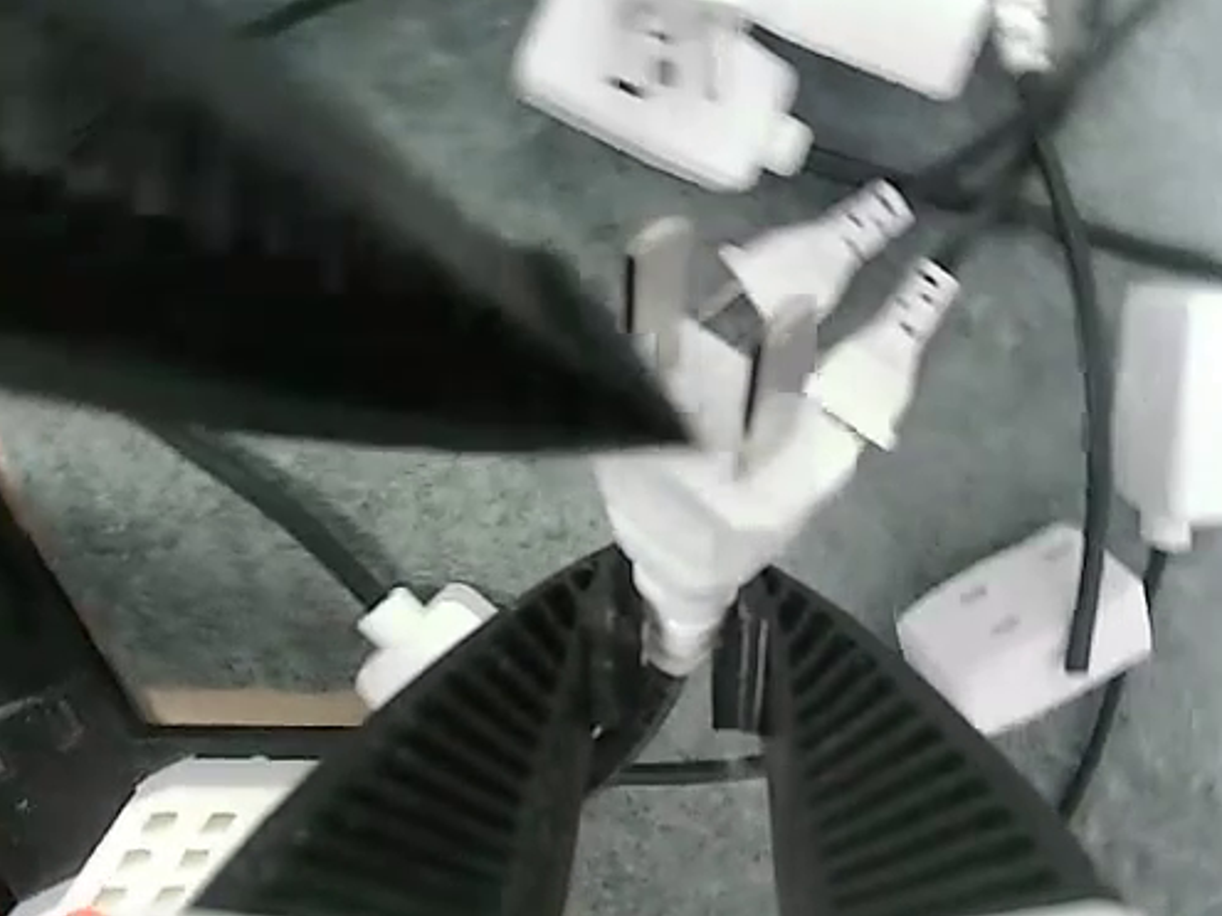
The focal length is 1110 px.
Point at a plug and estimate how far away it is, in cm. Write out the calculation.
Position in the image: (1196, 356)
Endpoints: (1178, 552), (1203, 287)
Span in the image = √((1203 - 1178)² + (552 - 287)²) = 266 px
Real span ≈ 5.9 cm
Distance = focal length · real span / span in the image = 1110 · 5.9 / 266 = 24.6 cm
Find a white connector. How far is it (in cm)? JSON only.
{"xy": [813, 258], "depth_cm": 23.3}
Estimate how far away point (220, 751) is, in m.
0.235
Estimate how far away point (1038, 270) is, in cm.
25.1
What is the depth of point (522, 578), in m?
0.242
